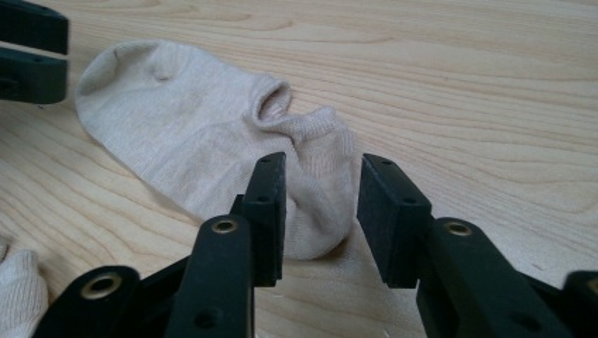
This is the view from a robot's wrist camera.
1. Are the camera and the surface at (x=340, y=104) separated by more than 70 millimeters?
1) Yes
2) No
1) Yes
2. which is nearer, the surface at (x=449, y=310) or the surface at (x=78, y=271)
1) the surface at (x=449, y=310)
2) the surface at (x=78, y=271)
1) the surface at (x=449, y=310)
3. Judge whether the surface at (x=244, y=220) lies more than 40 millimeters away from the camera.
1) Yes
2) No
1) Yes
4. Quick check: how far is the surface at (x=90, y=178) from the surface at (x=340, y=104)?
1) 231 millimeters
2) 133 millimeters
2) 133 millimeters
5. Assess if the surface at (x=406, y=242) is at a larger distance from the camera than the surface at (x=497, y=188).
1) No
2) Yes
1) No
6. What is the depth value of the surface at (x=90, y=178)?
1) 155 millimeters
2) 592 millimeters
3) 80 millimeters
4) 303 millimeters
1) 155 millimeters
